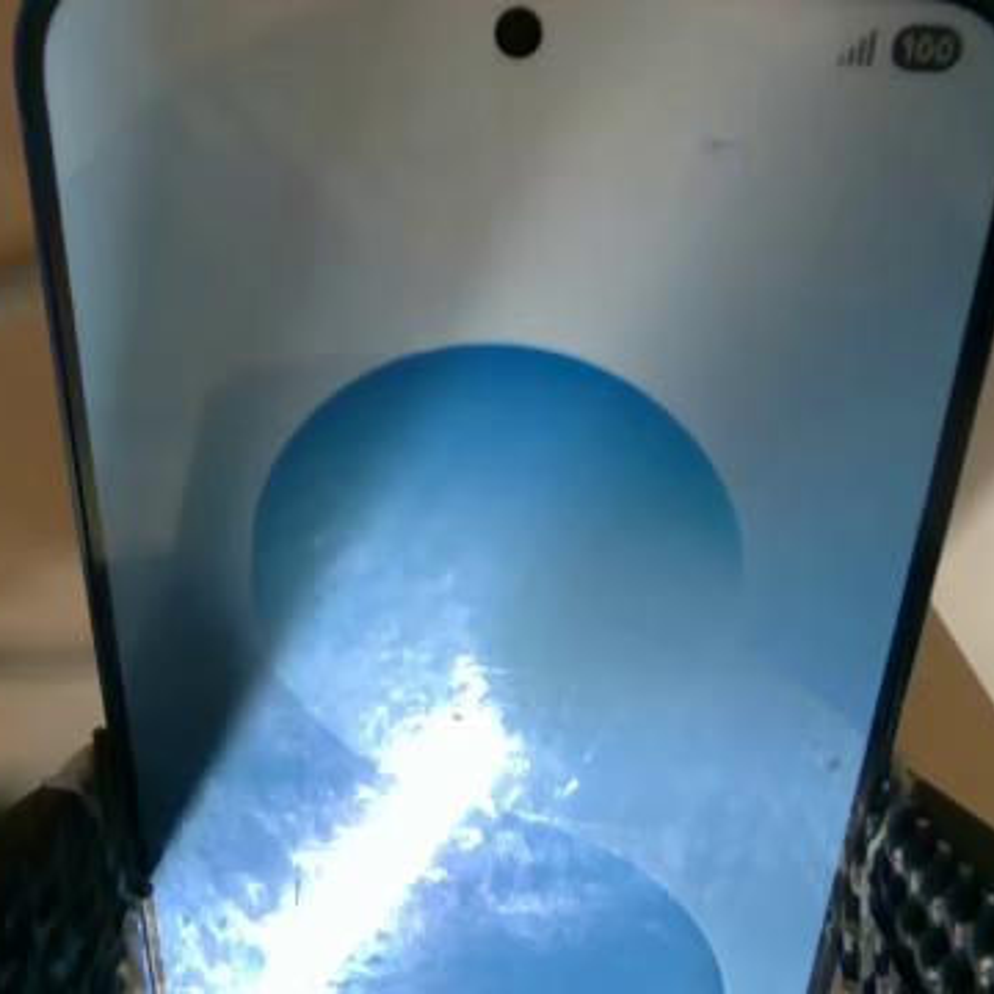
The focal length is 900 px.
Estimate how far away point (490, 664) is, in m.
0.09
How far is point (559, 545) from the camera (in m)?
0.08
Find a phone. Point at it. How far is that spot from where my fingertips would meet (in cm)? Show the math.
Where the fingertips would meet: pixel (489, 815), depth ≈ 9.5 cm
Phone: pixel (525, 277), depth ≈ 7.3 cm
Ahead = object depth - fingertip depth = 7.3 - 9.5 = -2.2 cm
Right of the fingertips ≈ 0.3 cm
Down from the fingertips ≈ -5.2 cm
Total distance = sqrt(ahead^2 + right^2 + down^2) = sqrt((-2.2)^2 + 0.3^2 + (-5.2)^2) = 5.7 cm
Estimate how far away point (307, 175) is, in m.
0.07
